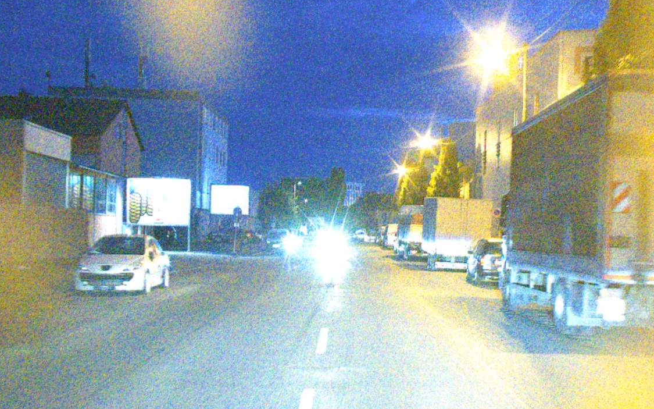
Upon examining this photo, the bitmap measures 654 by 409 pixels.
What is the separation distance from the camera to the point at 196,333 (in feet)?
48.0

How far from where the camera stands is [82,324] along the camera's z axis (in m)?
16.1

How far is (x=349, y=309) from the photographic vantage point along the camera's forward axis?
19183mm

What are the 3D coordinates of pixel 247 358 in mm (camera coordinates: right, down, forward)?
(-973, 1800, 11514)

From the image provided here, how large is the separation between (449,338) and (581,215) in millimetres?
2835

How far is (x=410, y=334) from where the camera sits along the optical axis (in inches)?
574

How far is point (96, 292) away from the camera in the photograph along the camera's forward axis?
880 inches

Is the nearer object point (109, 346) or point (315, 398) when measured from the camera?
point (315, 398)

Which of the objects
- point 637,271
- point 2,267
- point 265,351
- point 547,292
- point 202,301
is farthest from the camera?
point 2,267

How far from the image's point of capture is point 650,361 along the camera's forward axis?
11.9 meters

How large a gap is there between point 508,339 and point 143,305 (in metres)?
9.31

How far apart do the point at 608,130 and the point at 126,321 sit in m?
8.80

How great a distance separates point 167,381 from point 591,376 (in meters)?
4.64

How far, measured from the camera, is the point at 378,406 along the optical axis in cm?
827

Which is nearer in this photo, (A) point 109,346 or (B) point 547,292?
(A) point 109,346

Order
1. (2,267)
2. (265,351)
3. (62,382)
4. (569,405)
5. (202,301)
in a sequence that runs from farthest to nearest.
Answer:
1. (2,267)
2. (202,301)
3. (265,351)
4. (62,382)
5. (569,405)

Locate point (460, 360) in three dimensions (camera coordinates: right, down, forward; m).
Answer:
(1.66, 1.84, 11.51)

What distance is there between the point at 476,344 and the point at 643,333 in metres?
4.45

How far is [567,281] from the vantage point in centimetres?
1559

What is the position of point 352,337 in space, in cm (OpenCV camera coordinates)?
(39, 190, 1412)

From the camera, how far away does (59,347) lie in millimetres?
12857

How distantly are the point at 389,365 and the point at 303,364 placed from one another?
1.01 meters

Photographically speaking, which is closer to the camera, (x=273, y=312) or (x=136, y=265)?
(x=273, y=312)
